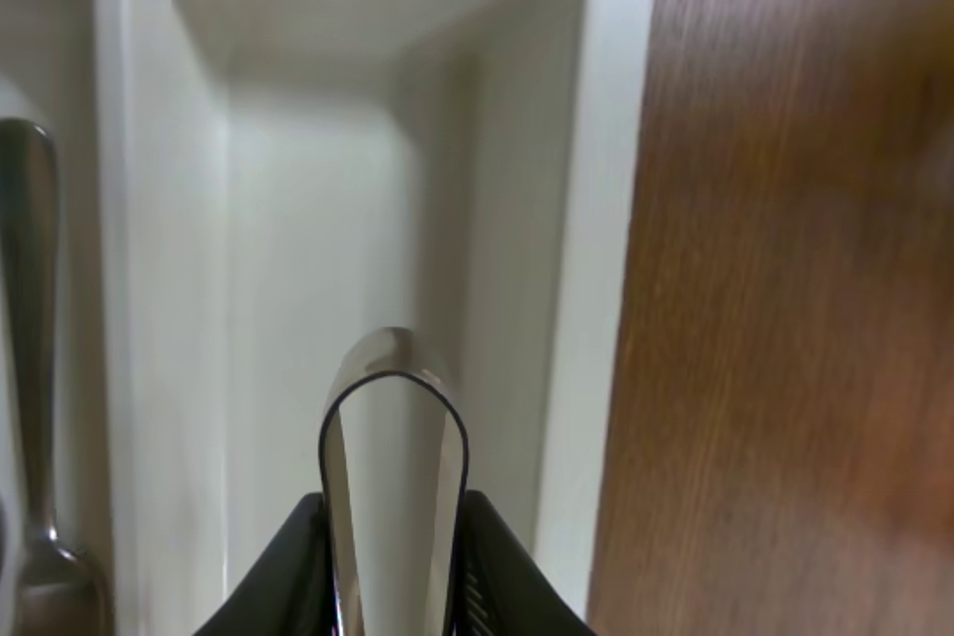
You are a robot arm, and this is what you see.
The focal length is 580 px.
What is the forward (approach-axis) distance from the jaw tips to the flat metal utensil seen at (x=389, y=469)?
1. 4 cm
2. 7 cm
2
